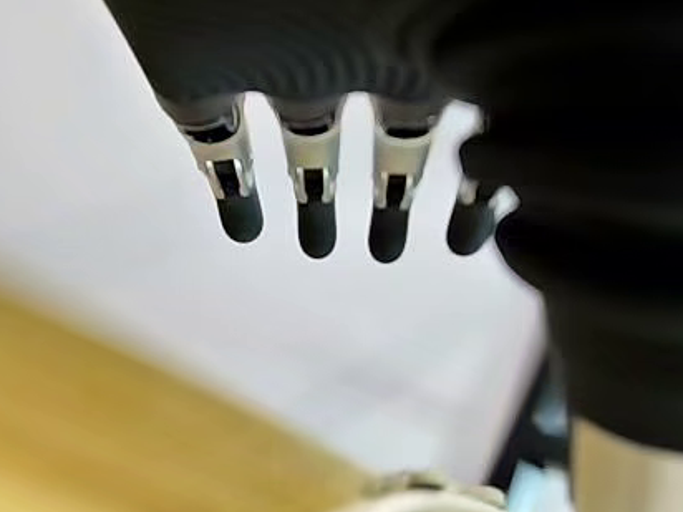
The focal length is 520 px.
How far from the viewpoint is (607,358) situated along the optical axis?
0.215 ft

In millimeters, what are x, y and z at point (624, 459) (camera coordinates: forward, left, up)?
(75, -45, -32)

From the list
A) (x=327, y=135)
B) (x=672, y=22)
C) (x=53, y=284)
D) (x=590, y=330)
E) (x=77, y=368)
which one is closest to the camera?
(x=672, y=22)

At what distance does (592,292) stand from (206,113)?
8.8 cm

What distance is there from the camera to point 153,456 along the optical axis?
181mm

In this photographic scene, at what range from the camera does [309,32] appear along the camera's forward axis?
0.069m

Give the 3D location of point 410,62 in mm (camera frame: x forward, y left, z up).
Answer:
(70, -9, 24)

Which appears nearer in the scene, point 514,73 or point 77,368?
point 514,73

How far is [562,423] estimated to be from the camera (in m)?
0.326

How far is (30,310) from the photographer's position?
0.580 feet

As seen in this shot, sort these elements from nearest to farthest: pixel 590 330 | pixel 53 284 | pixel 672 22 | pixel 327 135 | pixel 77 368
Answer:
1. pixel 672 22
2. pixel 590 330
3. pixel 327 135
4. pixel 77 368
5. pixel 53 284

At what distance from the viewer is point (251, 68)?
0.080m

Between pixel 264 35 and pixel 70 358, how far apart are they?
0.146 metres

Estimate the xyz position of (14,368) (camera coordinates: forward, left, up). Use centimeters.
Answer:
(17.0, 10.2, -3.6)

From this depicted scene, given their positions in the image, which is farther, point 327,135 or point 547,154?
point 327,135

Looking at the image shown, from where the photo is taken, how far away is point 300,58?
2.95 inches

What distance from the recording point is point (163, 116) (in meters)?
0.265

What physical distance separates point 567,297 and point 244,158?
0.108m

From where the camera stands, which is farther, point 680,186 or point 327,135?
point 327,135

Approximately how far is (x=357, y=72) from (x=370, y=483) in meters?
0.187

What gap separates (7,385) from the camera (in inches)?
6.61

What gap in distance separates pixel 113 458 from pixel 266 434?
54mm
